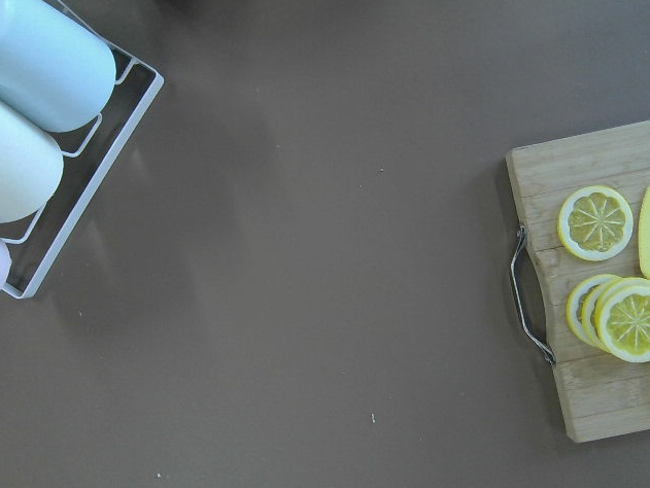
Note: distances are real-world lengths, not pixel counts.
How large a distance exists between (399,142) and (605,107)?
17.4 cm

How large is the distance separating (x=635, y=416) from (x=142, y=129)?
0.471 m

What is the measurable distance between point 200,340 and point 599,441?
339 millimetres

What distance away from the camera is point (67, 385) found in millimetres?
417

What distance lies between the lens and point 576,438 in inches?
14.74

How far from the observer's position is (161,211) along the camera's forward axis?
0.420 metres

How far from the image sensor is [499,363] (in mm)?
394

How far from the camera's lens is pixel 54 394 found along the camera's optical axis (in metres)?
0.417

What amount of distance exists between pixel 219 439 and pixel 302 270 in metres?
0.159

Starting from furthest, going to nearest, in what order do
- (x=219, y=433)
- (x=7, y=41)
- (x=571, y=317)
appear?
1. (x=219, y=433)
2. (x=571, y=317)
3. (x=7, y=41)

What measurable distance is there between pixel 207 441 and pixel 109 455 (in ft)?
0.284

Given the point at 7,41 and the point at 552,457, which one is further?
the point at 552,457

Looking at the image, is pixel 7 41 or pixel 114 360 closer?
pixel 7 41

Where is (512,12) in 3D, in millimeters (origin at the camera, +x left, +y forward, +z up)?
(-161, 411, 199)

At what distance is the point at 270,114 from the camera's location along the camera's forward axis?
419mm

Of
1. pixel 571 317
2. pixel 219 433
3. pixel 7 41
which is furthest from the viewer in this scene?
pixel 219 433

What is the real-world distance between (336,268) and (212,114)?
173mm

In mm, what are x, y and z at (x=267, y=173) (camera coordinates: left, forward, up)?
(50, 416, 61)

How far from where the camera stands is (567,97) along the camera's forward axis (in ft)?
1.324

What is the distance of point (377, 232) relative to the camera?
1.335ft

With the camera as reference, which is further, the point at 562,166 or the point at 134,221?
the point at 134,221

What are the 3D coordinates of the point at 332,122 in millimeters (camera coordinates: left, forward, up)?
(-6, 415, 106)

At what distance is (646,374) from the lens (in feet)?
1.216
